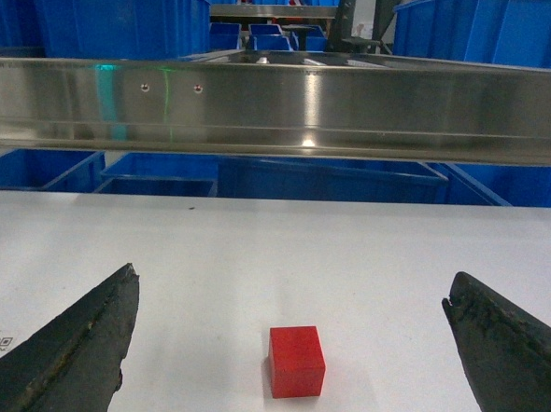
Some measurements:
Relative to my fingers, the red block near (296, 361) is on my right.
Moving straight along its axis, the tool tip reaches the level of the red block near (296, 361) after 9cm.
